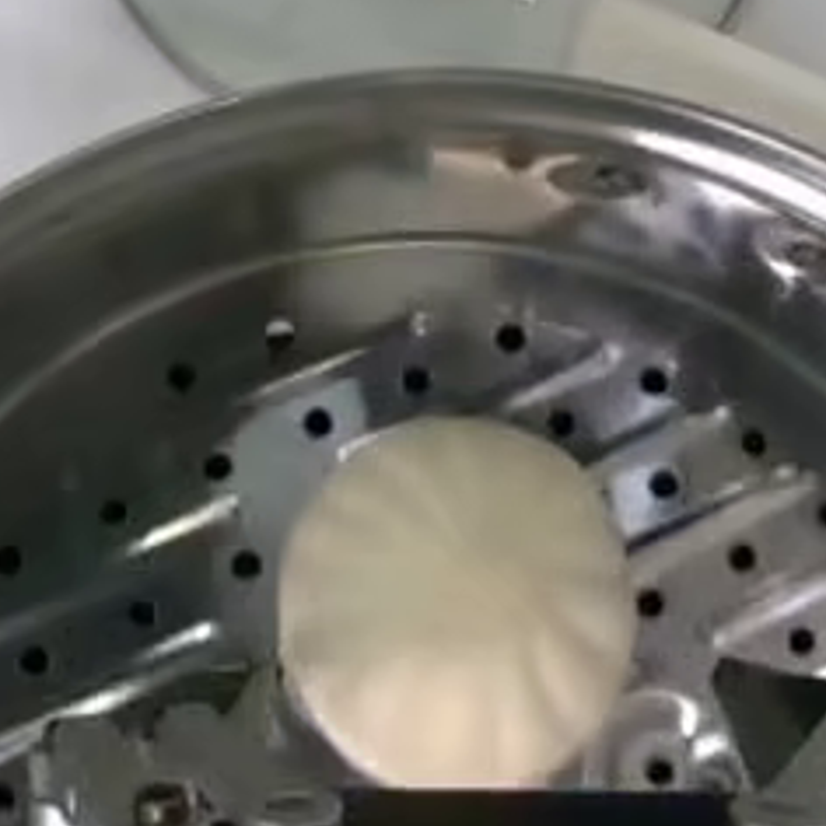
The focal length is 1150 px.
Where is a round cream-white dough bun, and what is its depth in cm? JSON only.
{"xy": [453, 572], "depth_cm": 22.2}
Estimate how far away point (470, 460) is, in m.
0.234
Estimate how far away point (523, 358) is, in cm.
27.3
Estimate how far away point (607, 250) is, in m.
0.262
